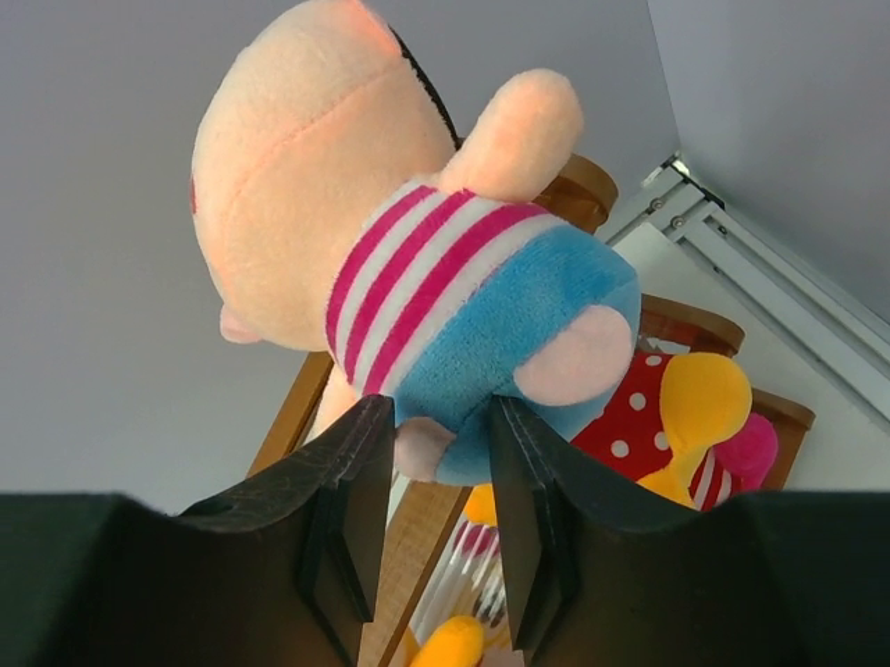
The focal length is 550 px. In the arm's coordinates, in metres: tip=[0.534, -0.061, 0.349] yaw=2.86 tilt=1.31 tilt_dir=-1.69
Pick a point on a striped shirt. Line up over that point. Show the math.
Striped shirt: at (431, 243)
Spot straight below the gripper: (431, 400)
Gap right in the image ≈ 0.013 m
Gap up in the image ≈ 0.035 m
Image right, in the arm's axes = (cos(yaw), sin(yaw)) = (cos(2.86), sin(2.86)) = (-0.961, 0.278)
Image up, in the arm's axes = (-sin(yaw), cos(yaw)) = (-0.278, -0.961)
Move = gap right · image right + gap up · image up = 0.013 · (-0.961, 0.278) + 0.035 · (-0.278, -0.961) = (-0.022, -0.030) m
New position = tip + move = (0.534, -0.061) + (-0.022, -0.030) = (0.512, -0.091) m
Distance to move = √((-0.022)² + (-0.030)²) = 0.037 m
Lined up before moving (within 0.02 m)? 0.037 ≥ 0.02, so no
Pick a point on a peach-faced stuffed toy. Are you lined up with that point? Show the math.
Peach-faced stuffed toy: at (391, 250)
Spot straight below the gripper: (431, 400)
Gap right in the image ≈ 0.001 m
Gap up in the image ≈ 0.036 m
Image right, in the arm's axes = (cos(yaw), sin(yaw)) = (cos(2.86), sin(2.86)) = (-0.961, 0.278)
Image up, in the arm's axes = (-sin(yaw), cos(yaw)) = (-0.278, -0.961)
Move = gap right · image right + gap up · image up = 0.001 · (-0.961, 0.278) + 0.036 · (-0.278, -0.961) = (-0.011, -0.034) m
New position = tip + move = (0.534, -0.061) + (-0.011, -0.034) = (0.523, -0.095) m
Distance to move = √((-0.011)² + (-0.034)²) = 0.036 m
Lined up (within 0.02 m)? 0.036 ≥ 0.02, so no
